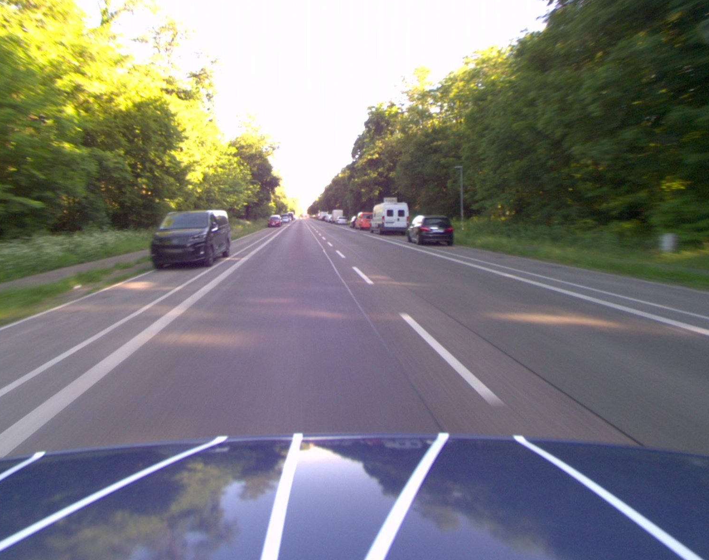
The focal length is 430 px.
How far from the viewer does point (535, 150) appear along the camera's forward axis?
2454 cm

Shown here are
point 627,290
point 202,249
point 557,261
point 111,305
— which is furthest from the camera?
point 557,261

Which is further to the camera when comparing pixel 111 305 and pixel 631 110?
pixel 631 110

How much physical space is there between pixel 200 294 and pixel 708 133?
1719cm

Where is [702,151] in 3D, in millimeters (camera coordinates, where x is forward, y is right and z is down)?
(15052, 11034, -4239)

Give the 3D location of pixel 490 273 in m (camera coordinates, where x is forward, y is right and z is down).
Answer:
(12.52, 3.61, -0.25)

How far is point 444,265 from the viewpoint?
14146mm

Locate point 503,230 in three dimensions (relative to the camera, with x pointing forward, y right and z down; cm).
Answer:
(2823, 904, -326)

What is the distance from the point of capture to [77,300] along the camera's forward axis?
9.69 meters

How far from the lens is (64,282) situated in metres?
11.1

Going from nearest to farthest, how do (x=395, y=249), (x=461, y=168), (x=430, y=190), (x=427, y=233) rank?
1. (x=395, y=249)
2. (x=427, y=233)
3. (x=461, y=168)
4. (x=430, y=190)

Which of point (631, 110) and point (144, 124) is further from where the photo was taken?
point (144, 124)

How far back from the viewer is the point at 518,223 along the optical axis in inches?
1095

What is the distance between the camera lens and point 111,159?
20.5 m

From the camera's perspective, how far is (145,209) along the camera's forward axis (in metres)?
26.8

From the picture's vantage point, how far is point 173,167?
79.1ft

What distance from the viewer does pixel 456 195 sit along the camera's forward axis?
1531 inches

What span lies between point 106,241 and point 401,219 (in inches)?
822

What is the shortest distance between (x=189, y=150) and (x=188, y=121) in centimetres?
250

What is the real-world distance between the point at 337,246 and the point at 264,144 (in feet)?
191

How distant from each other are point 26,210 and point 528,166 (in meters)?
22.9

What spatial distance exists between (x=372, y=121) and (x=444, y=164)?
3249cm

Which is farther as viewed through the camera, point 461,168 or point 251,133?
point 251,133
